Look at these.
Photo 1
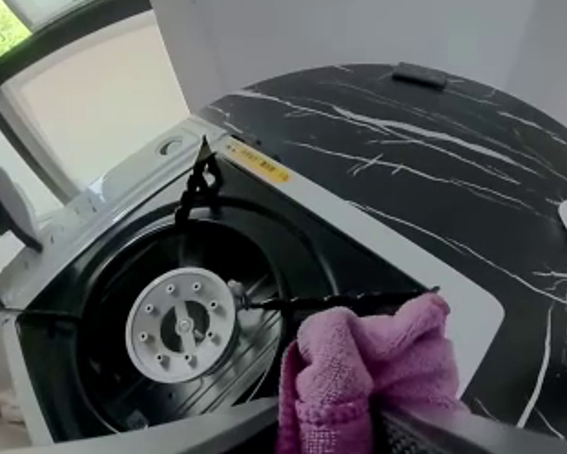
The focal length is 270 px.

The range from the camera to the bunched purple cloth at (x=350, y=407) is 8 cm.
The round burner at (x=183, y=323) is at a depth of 15 cm.
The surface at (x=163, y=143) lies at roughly 27 cm from the camera.
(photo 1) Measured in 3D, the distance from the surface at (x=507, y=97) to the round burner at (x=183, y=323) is 62 cm.
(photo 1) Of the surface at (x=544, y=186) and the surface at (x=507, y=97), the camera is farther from the surface at (x=507, y=97).
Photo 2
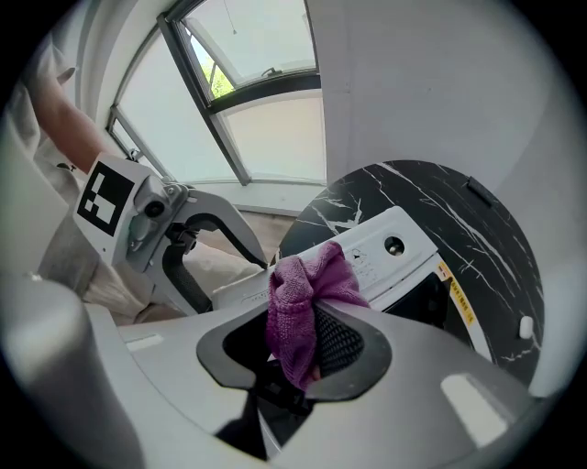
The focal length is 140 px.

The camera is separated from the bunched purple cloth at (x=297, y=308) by 8 cm.
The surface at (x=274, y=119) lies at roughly 82 cm from the camera.
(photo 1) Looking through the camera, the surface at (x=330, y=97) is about 44 cm away.
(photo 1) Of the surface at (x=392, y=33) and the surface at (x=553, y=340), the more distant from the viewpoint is the surface at (x=392, y=33).
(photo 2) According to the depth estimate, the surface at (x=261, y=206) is 125 cm from the camera.
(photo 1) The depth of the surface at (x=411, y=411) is 7 cm.
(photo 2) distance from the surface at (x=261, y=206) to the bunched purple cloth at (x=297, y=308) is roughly 124 cm
